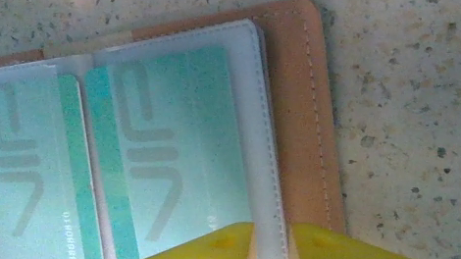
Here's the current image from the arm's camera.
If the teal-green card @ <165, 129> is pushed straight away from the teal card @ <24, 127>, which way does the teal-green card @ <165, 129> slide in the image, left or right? right
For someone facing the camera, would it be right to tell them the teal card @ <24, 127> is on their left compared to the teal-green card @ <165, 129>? no
